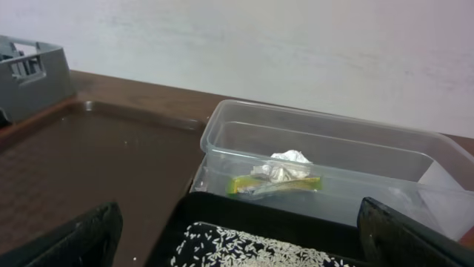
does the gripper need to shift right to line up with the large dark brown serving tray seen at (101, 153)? No
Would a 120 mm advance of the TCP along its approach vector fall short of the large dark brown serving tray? Yes
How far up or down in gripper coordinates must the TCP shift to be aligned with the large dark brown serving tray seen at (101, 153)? 112 mm down
